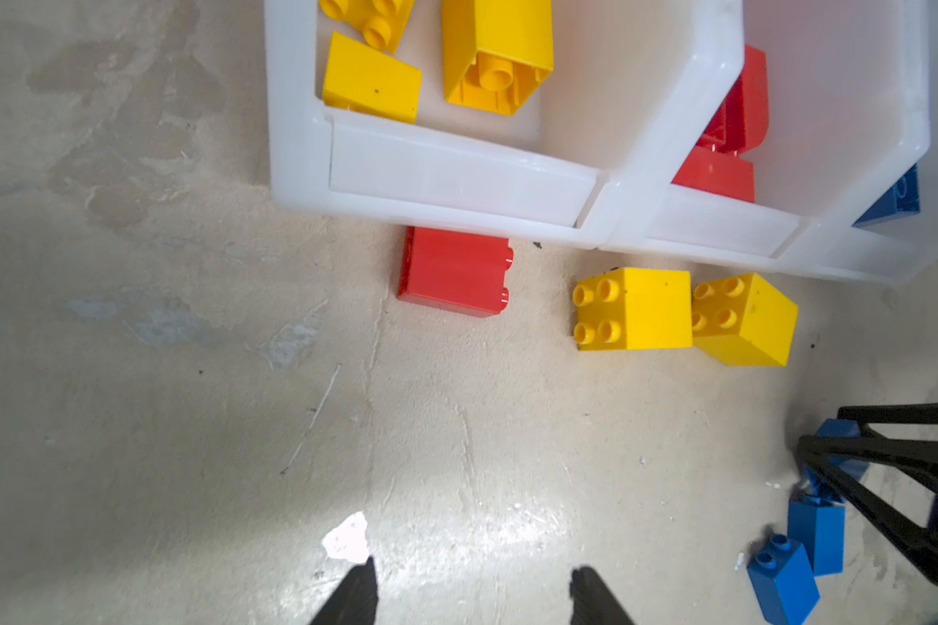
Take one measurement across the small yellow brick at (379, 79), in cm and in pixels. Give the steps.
Physical size ≈ 3.0 cm
Edges: (327, 68), (419, 88)
Apparent size = √((419 − 327)² + (88 − 68)²) = 94 px
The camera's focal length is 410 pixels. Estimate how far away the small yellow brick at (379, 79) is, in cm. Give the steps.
Depth = focal length × physical size ÷ apparent size = 410 × 3.0 ÷ 94 = 13.1 cm
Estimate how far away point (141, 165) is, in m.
0.13
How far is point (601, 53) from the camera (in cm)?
15.0
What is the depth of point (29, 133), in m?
0.12
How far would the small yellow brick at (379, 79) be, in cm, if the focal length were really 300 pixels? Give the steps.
Depth = focal length × physical size ÷ apparent size = 300 × 3.0 ÷ 94 = 9.6 cm
